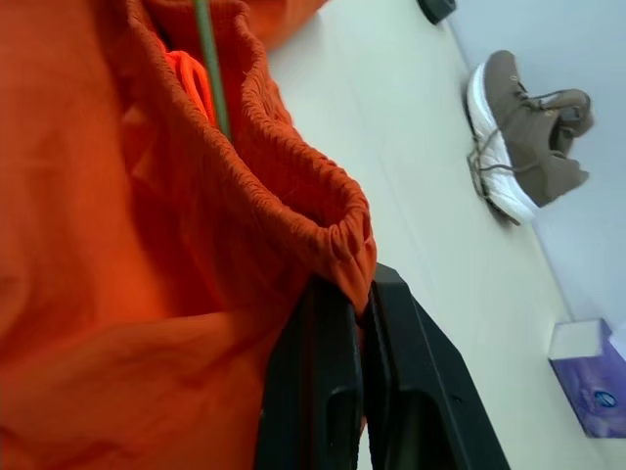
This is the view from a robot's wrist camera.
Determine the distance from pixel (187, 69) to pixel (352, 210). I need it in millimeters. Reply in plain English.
distance from pixel (187, 69) to pixel (352, 210) is roughly 114 mm
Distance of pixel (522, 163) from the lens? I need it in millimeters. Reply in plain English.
In this image, the depth of pixel (522, 163) is roughly 498 mm.
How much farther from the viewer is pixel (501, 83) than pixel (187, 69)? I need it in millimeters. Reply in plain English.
Depth-wise, pixel (501, 83) exceeds pixel (187, 69) by 390 mm.
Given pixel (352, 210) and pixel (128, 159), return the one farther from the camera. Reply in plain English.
As for pixel (352, 210) and pixel (128, 159), the farther away is pixel (128, 159).
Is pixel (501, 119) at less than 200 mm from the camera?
No.
